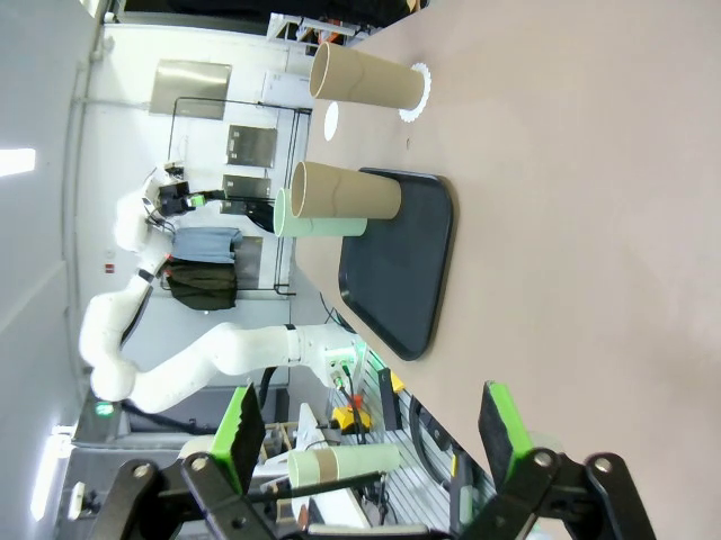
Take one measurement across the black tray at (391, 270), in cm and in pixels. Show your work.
Real size ~ 26.4 cm
Edge pixels: (379, 336), (408, 172)
Size in pixels = sqrt((408 - 379)**2 + (336 - 172)**2) = 167 px
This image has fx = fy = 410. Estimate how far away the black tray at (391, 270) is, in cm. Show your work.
Depth = focal length * real size / size in pixels = 410 * 26.4 / 167 = 64.8 cm
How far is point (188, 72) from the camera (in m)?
3.551
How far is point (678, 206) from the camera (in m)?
0.234
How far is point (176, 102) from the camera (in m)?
3.605
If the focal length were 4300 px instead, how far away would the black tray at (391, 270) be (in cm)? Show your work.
Depth = focal length * real size / size in pixels = 4300 * 26.4 / 167 = 679.8 cm
